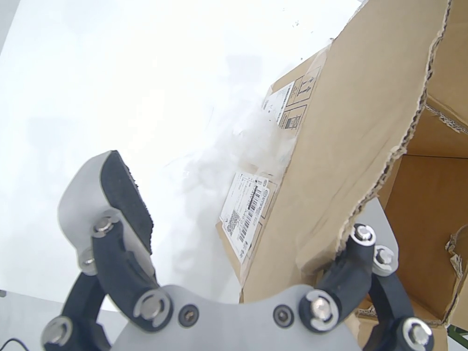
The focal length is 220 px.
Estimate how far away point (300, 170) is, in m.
0.148
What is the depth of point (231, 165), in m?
0.338
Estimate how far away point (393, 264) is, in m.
0.078
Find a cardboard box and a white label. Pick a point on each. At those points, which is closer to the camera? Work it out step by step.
Cardboard box: at (374, 121), depth: about 9.1 cm
White label: at (249, 193), depth: about 25.0 cm
Depths: 9.1 < 25.0
Answer: cardboard box
